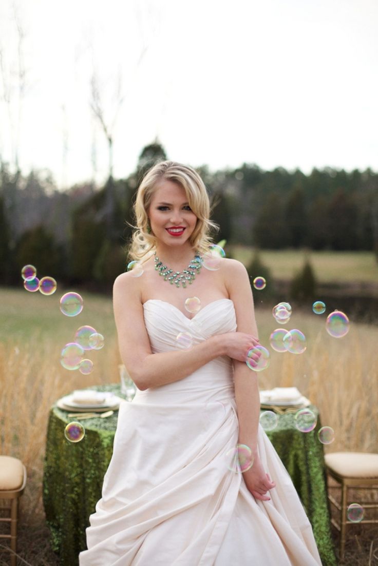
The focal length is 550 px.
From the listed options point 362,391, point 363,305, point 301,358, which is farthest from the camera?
point 363,305

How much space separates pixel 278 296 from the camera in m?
14.4

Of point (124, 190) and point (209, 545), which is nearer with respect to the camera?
point (209, 545)

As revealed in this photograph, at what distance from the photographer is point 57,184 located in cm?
1608

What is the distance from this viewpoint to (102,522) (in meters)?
2.20

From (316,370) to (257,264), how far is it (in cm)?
836

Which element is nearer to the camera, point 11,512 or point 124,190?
point 11,512

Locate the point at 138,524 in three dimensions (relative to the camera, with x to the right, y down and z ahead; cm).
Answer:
(-18, 89, 203)

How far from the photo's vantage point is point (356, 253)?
14.8 m

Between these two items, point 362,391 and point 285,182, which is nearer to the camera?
point 362,391

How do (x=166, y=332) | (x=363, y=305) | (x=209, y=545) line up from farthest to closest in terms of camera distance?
(x=363, y=305)
(x=166, y=332)
(x=209, y=545)

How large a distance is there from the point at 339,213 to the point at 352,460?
40.8 feet

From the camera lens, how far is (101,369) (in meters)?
6.32

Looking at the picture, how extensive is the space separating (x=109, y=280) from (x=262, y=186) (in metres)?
5.03

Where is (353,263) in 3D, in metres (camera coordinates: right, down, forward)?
(4.39, -0.53, 14.77)

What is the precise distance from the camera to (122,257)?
14.2 metres

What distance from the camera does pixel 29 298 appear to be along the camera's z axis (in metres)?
16.5

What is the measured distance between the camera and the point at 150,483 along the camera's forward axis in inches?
83.7

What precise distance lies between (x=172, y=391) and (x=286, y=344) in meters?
0.79

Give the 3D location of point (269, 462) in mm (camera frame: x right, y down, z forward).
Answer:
(327, 730, 2244)

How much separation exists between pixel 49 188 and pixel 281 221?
22.3ft

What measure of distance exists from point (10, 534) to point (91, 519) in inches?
51.4

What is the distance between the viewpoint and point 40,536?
3559 millimetres
